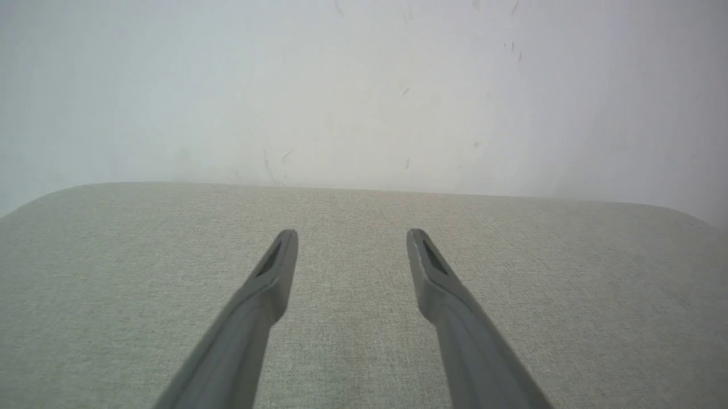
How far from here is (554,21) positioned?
0.423 metres

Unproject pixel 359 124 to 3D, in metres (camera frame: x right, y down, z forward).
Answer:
(-0.001, -0.130, 0.496)

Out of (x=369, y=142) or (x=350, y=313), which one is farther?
(x=369, y=142)

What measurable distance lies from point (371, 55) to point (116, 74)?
1.313 ft

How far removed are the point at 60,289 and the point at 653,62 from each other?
0.859 m

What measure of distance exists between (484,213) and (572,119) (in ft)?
1.069

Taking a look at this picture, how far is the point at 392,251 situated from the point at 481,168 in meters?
0.371

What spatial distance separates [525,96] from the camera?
1.596 ft

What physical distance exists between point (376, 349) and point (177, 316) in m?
0.143

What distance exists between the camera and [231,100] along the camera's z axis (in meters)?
0.461

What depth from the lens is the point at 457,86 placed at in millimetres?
470

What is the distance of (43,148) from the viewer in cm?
47.8

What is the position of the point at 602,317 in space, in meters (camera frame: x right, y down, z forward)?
(0.201, 0.099, 0.223)

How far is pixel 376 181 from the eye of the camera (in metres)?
0.561

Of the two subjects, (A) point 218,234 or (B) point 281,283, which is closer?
(B) point 281,283

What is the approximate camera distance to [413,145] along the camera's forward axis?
0.525 m

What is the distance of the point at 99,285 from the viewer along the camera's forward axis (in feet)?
0.715

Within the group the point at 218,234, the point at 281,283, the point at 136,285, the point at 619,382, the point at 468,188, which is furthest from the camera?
the point at 468,188

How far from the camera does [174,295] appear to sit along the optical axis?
21.5 centimetres

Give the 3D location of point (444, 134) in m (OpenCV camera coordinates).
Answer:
(0.155, -0.117, 0.516)

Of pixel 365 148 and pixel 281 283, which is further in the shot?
pixel 365 148

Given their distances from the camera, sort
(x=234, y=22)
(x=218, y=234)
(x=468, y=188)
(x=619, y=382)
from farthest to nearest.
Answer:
(x=468, y=188), (x=234, y=22), (x=218, y=234), (x=619, y=382)

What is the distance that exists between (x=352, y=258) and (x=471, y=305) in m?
0.199
